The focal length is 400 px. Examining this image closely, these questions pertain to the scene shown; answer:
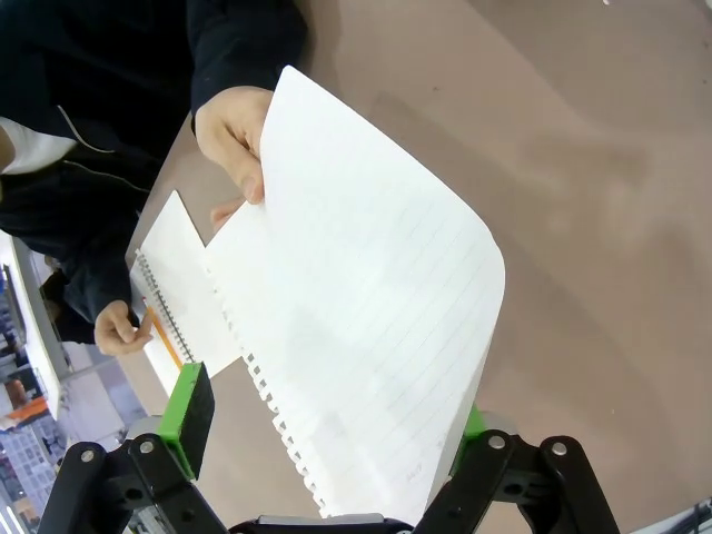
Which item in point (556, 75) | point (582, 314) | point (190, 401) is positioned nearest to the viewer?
point (190, 401)

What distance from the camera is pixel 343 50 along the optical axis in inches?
11.26

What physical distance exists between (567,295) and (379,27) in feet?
0.77

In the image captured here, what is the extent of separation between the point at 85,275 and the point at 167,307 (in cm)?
18.1

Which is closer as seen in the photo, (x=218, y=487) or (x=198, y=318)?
(x=198, y=318)

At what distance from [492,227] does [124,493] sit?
0.25 m

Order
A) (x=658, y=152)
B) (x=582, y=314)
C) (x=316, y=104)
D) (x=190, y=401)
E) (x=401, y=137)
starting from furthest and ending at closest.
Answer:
1. (x=401, y=137)
2. (x=582, y=314)
3. (x=658, y=152)
4. (x=316, y=104)
5. (x=190, y=401)

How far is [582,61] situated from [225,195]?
1.127 feet

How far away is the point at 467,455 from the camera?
0.09 metres

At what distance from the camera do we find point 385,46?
267 mm

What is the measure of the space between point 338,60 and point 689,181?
268 millimetres

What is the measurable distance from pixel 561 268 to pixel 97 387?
3.96m

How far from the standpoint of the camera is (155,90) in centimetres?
41.1

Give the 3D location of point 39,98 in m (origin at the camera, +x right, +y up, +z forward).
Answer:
(-0.352, 0.198, 0.316)

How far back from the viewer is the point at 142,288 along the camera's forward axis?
0.55 metres

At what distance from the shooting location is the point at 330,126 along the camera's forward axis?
0.536 ft

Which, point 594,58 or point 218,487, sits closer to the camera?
point 594,58

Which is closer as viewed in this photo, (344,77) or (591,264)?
(591,264)

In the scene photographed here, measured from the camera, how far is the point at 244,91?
0.23 m

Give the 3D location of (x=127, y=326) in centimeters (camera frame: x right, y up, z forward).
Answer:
(-31.4, -6.8, 49.2)

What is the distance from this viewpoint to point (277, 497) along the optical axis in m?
0.49

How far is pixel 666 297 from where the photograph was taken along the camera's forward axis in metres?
0.20

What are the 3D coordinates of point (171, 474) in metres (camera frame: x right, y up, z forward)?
(-0.043, -0.046, 0.080)
